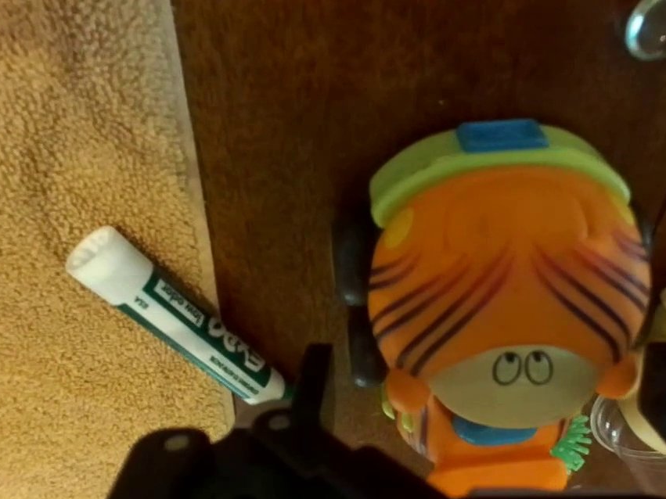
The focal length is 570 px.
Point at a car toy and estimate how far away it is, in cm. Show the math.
Location: (513, 204)
Opposite edges: (369, 314), (649, 298)
Apparent size = √((649 − 369)² + (314 − 298)²) = 280 px
Real size ≈ 7.1 cm
Distance from the camera = focal length × real size ÷ apparent size = 570 × 7.1 ÷ 280 = 14.5 cm
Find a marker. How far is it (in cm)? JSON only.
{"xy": [191, 332], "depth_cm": 19.2}
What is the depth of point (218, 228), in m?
0.18
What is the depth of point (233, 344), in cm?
20.5
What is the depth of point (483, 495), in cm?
10.0
